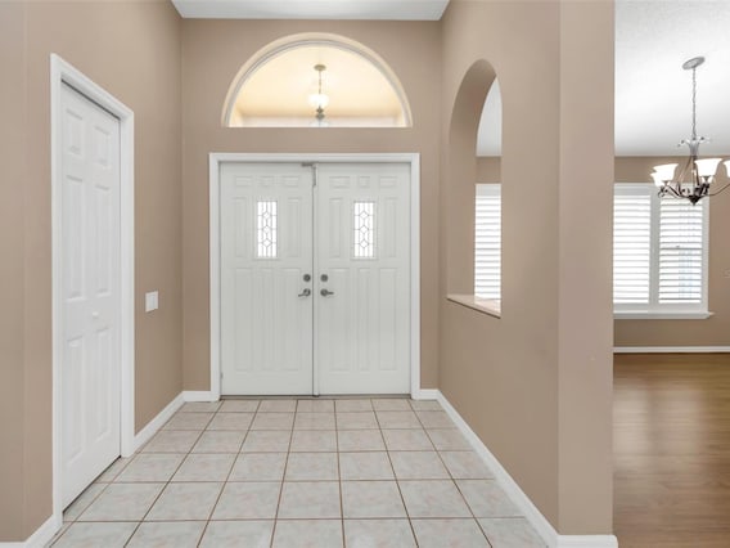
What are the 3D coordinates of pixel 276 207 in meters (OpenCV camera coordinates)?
(-0.77, -0.58, 3.97)

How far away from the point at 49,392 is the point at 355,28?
3.46 m

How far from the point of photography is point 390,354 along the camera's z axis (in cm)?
405

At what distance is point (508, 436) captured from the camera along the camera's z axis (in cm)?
245

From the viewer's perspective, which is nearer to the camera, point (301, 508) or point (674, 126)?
point (301, 508)

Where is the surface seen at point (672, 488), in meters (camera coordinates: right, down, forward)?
(1.64, 1.14, 2.45)

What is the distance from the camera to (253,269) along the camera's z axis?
156 inches

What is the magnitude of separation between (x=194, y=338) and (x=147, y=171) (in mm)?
1469

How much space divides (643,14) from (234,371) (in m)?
4.09

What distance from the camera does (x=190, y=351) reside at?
388 centimetres

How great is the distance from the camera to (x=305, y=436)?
10.4ft

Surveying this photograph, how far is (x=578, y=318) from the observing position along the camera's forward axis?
189cm

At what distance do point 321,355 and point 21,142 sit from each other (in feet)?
8.97

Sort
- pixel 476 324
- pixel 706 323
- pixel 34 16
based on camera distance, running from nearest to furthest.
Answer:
pixel 34 16 → pixel 476 324 → pixel 706 323

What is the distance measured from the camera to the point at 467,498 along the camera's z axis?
7.71 feet

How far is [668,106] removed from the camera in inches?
180

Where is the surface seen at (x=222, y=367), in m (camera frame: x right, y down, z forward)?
(-1.25, 0.82, 3.99)

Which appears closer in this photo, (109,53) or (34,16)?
(34,16)

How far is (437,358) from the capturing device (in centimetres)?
399

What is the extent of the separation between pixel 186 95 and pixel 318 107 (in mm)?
1106

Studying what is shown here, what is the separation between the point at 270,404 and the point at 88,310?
1841 mm

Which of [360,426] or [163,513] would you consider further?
[360,426]

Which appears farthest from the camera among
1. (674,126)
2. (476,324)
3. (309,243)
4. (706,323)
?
(706,323)
